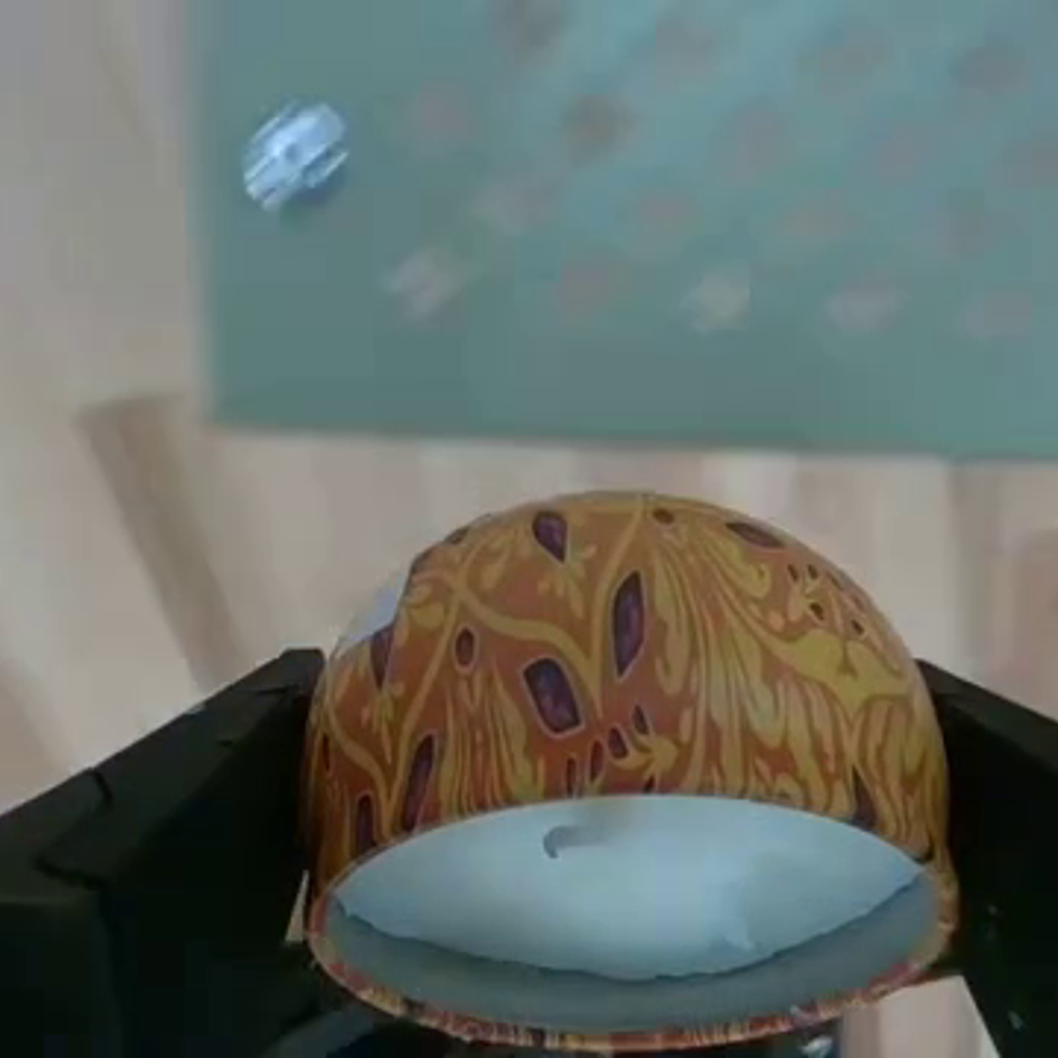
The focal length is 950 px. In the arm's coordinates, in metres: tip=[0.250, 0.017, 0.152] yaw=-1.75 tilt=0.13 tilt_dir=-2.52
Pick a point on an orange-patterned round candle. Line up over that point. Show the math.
Orange-patterned round candle: at (627, 753)
Spot straight below the gripper: (610, 692)
Error right in the picture ≈ -0.006 m
Error up in the picture ≈ 0.019 m (measured in the arm's xy plane; from this camera angle, the point appears below the landing spot)
Picture right, in the arm's axes = (cos(yaw), sin(yaw)) = (cos(-1.75), sin(-1.75)) = (-0.178, -0.984)
Picture up, in the arm's axes = (-sin(yaw), cos(yaw)) = (0.984, -0.178)
Move = error right × picture right + error up × picture up = -0.006 × (-0.178, -0.984) + 0.019 × (0.984, -0.178) = (0.020, 0.003) m
Target = tip + move = (0.250, 0.017) + (0.020, 0.003) = (0.270, 0.020) m
Length of the move = √(0.020² + 0.003²) = 0.02022 m
Already lined up (within 0.02 m)? 0.02022 ≥ 0.02, so no
